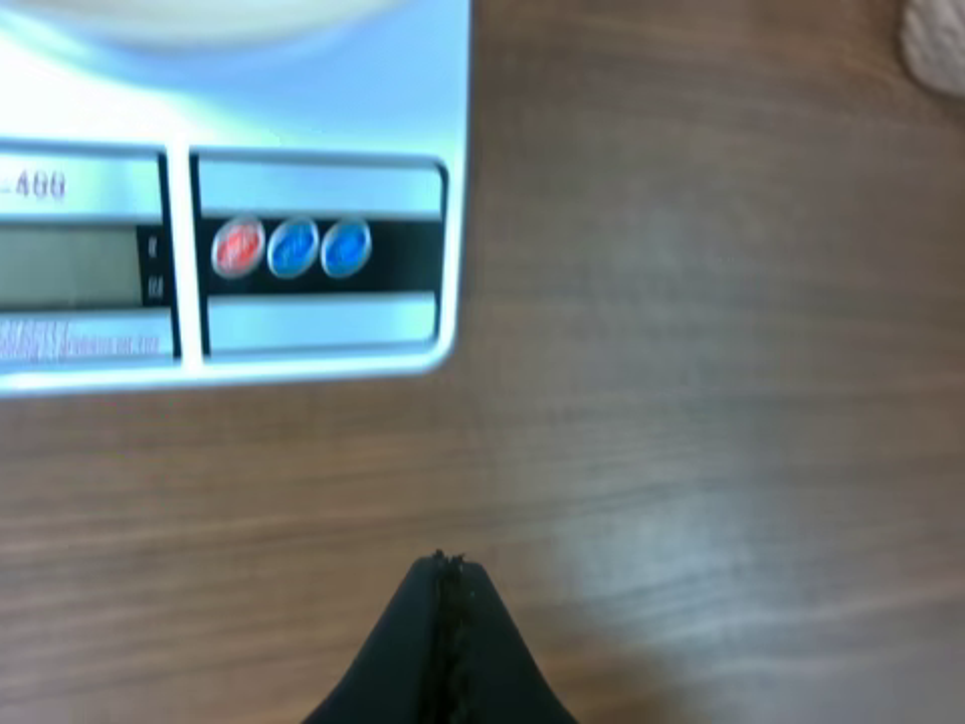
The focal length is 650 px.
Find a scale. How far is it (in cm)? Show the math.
Pixel: (121, 218)
Endpoints: (140, 51), (140, 389)
Size in pixels = 389 - 51 = 338 px
Actual size ≈ 8.4 cm
Distance from the camera = focal length · actual size / size in pixels = 650 · 8.4 / 338 = 16.2 cm
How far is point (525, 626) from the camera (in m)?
0.250
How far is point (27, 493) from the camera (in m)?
0.184
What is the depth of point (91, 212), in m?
0.158
